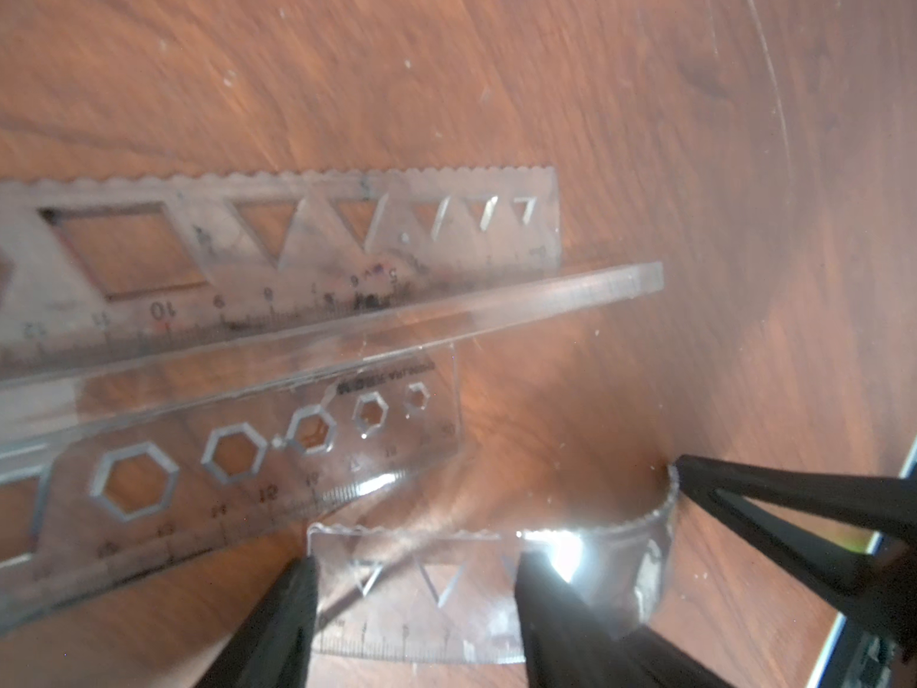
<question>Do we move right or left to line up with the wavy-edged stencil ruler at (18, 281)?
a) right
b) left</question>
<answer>b) left</answer>
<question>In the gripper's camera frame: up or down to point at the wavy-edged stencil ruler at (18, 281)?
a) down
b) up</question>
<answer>b) up</answer>
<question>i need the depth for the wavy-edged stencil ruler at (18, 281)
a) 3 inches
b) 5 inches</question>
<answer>a) 3 inches</answer>
